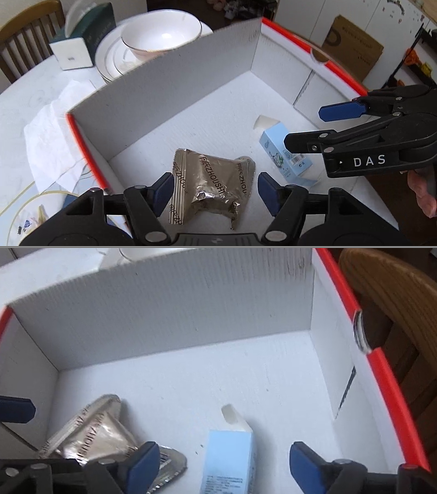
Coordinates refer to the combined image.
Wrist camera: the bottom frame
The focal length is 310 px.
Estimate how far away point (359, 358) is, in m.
0.16
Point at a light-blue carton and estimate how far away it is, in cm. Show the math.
Location: (227, 487)
Edge pixels: (203, 467), (254, 471)
Span in pixels = sqrt((254 - 203)**2 + (471 - 467)**2) = 51 px
True span ~ 3.4 cm
Distance from the camera = focal length * true span / span in pixels = 310 * 3.4 / 51 = 20.7 cm
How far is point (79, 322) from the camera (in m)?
0.26
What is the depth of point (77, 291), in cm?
23.2
